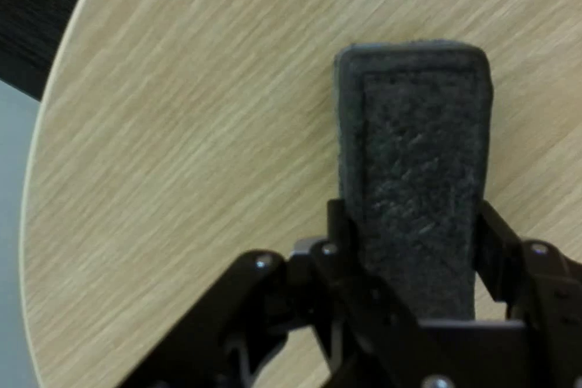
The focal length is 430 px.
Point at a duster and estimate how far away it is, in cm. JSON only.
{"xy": [418, 137], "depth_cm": 14.0}
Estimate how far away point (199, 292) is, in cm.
21.5
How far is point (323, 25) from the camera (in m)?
0.166
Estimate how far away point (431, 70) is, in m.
0.134
